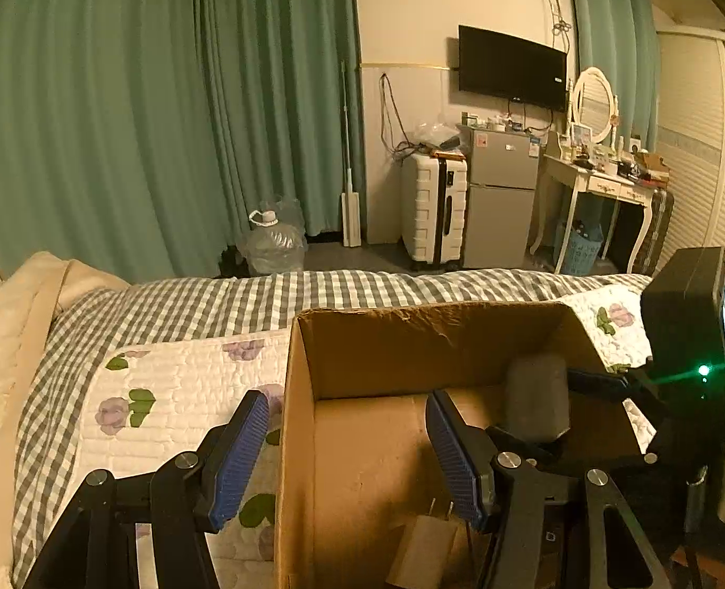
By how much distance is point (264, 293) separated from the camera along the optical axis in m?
0.39

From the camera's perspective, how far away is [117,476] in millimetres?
188

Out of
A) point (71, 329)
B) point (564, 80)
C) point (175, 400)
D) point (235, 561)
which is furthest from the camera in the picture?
point (564, 80)

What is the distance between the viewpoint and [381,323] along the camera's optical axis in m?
0.21

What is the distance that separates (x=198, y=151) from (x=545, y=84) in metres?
2.06

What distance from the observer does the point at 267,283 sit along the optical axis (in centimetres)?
41.2

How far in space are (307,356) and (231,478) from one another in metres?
0.15

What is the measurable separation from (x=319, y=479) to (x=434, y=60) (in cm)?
201.8

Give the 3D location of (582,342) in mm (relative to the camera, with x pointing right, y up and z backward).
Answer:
(173, -35, -209)

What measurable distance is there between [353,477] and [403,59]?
1.99 metres

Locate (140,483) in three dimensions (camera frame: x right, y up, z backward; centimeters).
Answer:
(-5.8, -4.9, -5.9)

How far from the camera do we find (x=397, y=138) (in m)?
1.74

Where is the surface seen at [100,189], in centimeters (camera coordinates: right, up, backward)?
(-90.1, 38.7, -81.5)

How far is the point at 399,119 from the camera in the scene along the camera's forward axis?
1679 millimetres

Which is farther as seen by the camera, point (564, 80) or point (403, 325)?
point (564, 80)

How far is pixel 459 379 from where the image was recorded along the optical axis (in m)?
0.27

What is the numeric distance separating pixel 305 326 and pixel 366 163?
183.6 cm

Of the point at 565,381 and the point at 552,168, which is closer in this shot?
the point at 565,381

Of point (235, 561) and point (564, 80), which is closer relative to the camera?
point (235, 561)

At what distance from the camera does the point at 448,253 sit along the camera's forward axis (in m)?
1.70

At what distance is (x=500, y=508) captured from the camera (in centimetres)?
5.9

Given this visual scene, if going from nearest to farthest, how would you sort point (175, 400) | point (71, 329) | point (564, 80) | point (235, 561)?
point (235, 561) → point (175, 400) → point (71, 329) → point (564, 80)

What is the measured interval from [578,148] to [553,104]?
0.32 meters
